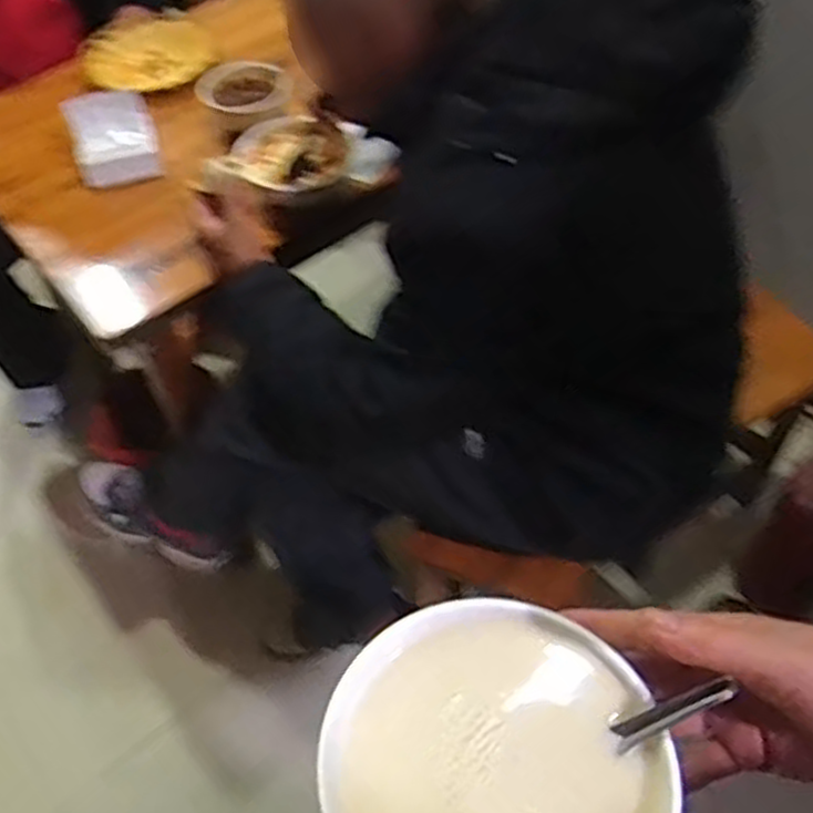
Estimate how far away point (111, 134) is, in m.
1.157
